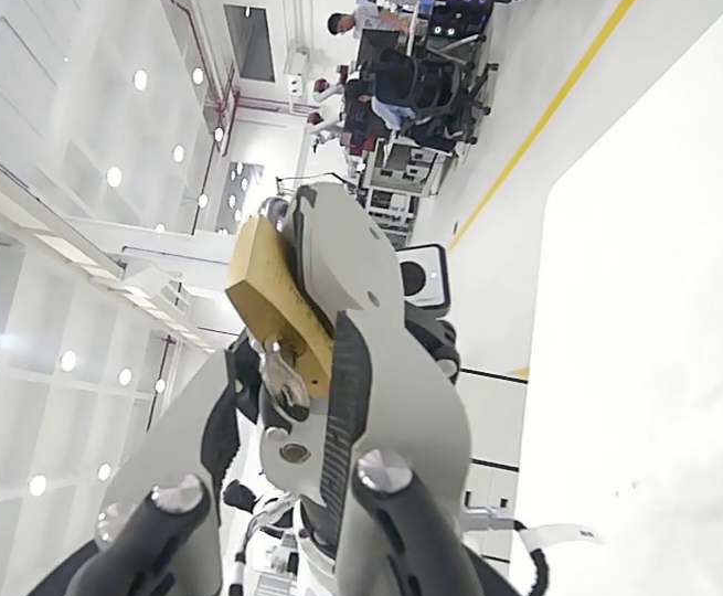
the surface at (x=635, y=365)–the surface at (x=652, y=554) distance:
6 inches.
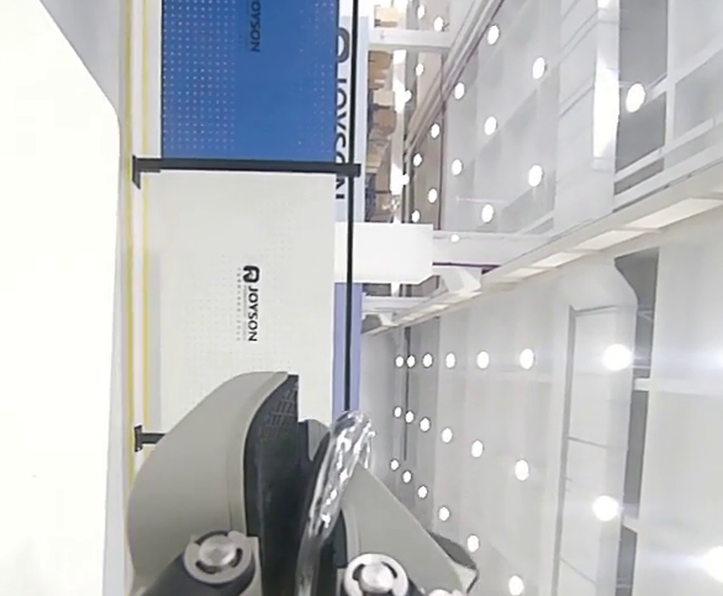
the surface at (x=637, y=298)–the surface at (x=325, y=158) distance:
198 inches.
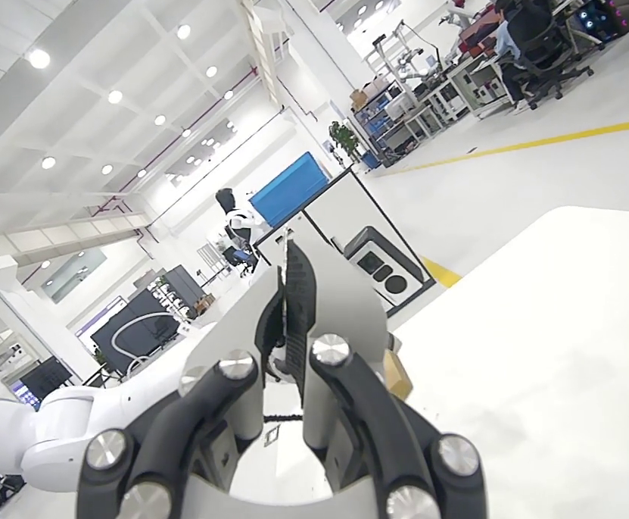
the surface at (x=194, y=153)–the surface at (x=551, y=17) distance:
217 inches.
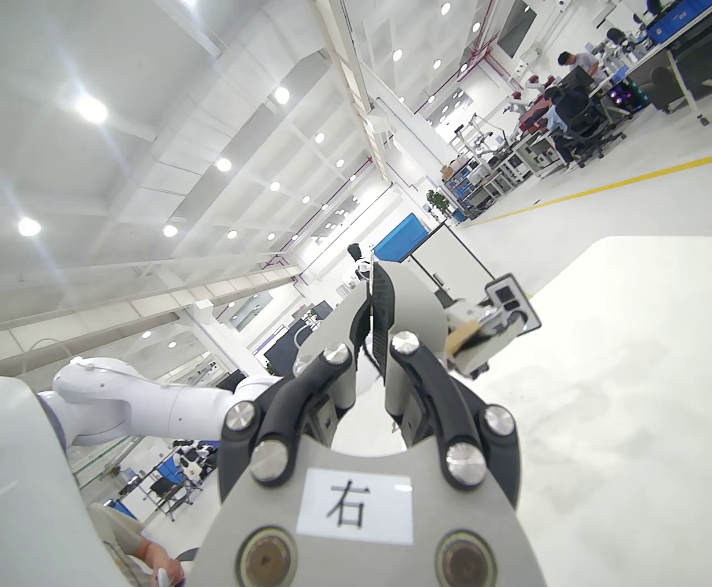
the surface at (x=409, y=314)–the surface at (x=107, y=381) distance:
22 inches.
